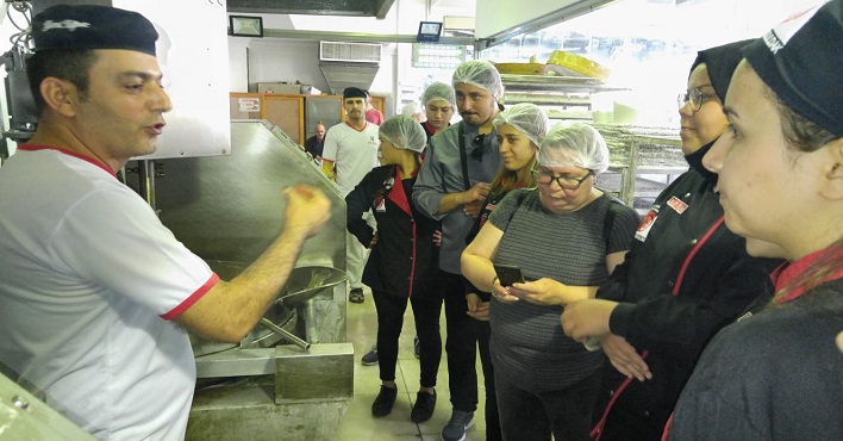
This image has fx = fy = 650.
* **the woman in black chef jacket located at (400, 260) width across (m):** 0.42
* **the woman in black chef jacket located at (400, 260) overall length (m):** 1.81
* **the metal pipe located at (286, 334) breadth (m):** 0.03
* **the woman in black chef jacket located at (400, 260) ↔ the metal pipe located at (286, 334) distance (m):** 1.15
* **the yellow food container located at (522, 68) depth (from camera) (m):** 4.77
